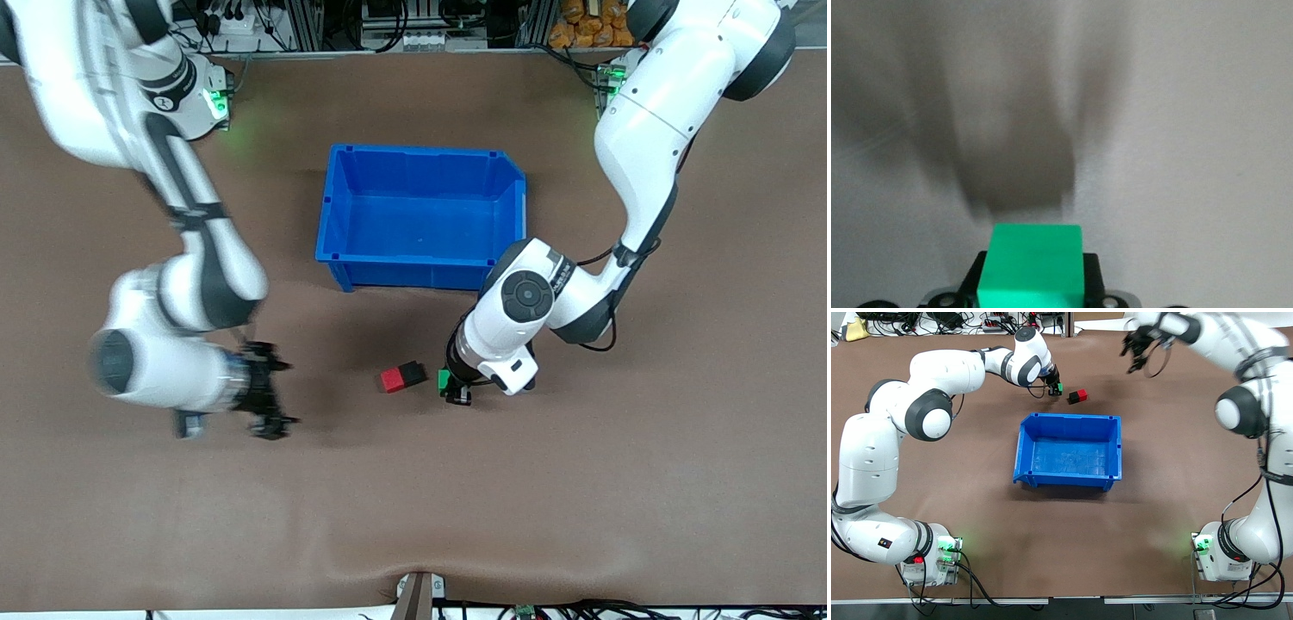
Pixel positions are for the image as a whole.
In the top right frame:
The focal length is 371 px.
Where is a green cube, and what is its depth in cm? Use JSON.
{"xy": [1033, 286], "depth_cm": 11.8}
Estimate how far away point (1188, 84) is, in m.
0.164
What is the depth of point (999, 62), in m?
0.152
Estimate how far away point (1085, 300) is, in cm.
12.4
